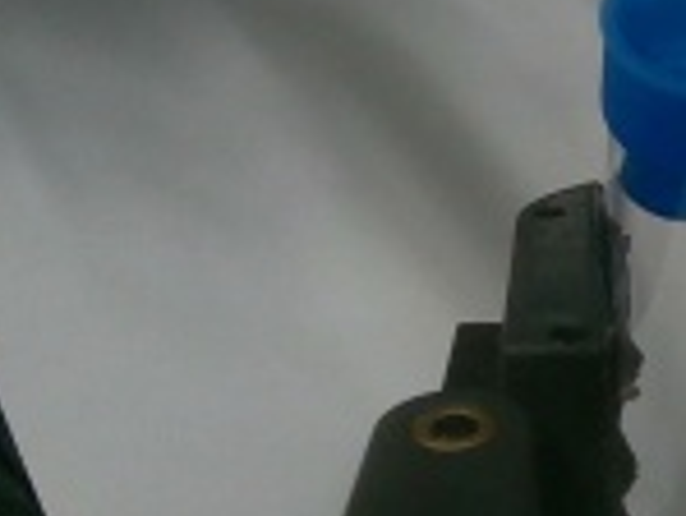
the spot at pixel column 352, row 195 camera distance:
26 centimetres
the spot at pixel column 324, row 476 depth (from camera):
22 centimetres
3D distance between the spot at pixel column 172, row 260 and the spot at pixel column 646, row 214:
20 centimetres
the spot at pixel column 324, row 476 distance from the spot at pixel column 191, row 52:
14 centimetres
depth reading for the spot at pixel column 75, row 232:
27 centimetres
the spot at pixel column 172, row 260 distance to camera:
26 centimetres
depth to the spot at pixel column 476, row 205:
26 centimetres
